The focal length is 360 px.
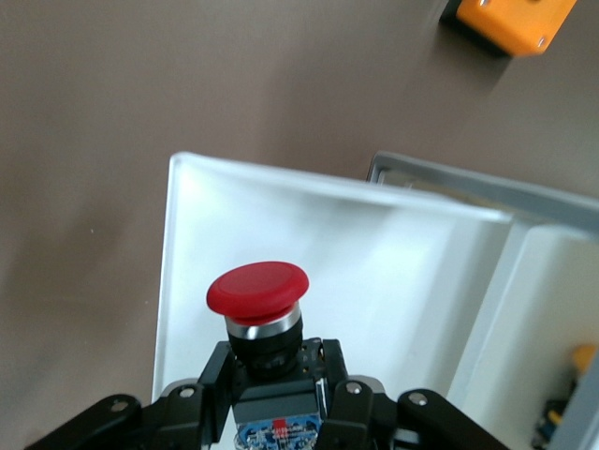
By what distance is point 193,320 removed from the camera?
24.5cm

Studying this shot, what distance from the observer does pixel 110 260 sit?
1.252 ft

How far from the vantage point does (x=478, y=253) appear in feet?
0.842

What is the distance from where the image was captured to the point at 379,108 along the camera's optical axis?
1.211 ft

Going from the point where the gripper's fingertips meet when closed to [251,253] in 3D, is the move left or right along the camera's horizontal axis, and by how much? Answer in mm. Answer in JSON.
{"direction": "left", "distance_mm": 21}

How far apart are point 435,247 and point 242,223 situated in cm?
13.4

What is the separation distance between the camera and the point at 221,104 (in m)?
0.347

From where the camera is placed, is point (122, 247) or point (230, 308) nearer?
point (230, 308)

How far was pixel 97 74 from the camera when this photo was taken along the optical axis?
0.325 metres

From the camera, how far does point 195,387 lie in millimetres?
117

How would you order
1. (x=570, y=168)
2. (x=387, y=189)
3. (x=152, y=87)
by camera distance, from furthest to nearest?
(x=570, y=168) → (x=152, y=87) → (x=387, y=189)

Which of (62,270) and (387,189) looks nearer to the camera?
(387,189)

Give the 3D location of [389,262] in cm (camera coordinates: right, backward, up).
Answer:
(6.1, -25.2, -2.5)

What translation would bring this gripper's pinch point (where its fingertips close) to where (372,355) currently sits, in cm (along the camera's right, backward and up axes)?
(6.6, -11.7, -4.1)

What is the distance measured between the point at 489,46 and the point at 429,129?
0.094 metres

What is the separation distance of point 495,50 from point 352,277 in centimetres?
28.4

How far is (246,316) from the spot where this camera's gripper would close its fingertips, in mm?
39

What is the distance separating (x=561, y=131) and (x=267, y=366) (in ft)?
1.433

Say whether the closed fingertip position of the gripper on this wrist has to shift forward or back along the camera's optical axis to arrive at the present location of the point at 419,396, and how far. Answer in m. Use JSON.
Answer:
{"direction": "back", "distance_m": 0.056}

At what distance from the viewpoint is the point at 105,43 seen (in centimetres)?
31.8

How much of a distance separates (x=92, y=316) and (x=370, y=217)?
13.42 inches

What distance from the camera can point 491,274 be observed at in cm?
25.1

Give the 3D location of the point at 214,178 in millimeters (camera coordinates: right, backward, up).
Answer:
(-49, -206, 27)

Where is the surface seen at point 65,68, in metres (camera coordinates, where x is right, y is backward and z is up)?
(-0.211, -0.319, 0.140)

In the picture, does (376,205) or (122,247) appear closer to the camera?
(376,205)

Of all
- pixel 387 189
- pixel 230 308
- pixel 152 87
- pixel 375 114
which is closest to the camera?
pixel 230 308

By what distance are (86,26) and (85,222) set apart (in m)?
0.181
